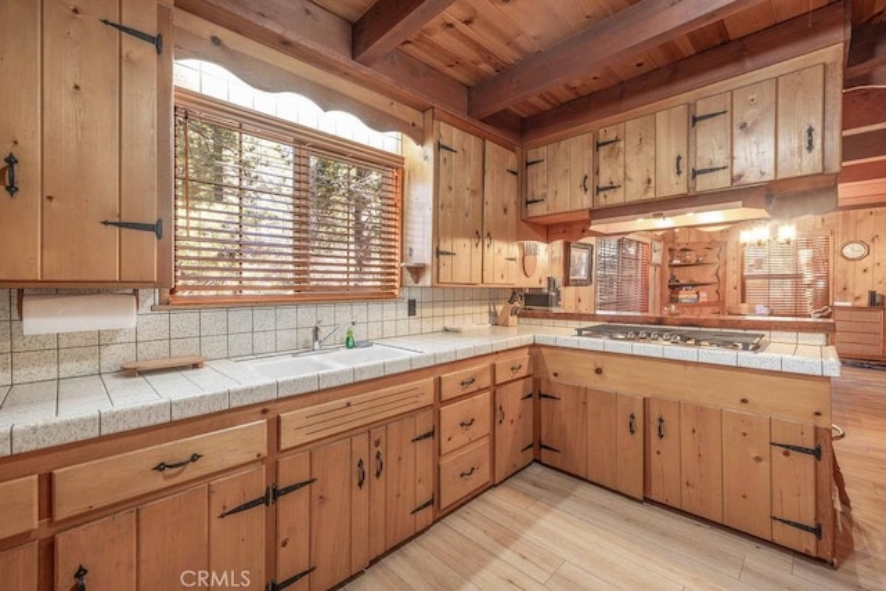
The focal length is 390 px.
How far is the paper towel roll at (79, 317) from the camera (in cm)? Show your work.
Endpoints: (21, 315), (136, 313)
True size ≈ 39.4 cm
Size in pixels = √((136 − 21)² + (315 − 313)²) = 115 px
Depth = focal length × true size / size in pixels = 390 × 39.4 / 115 = 133.6 cm
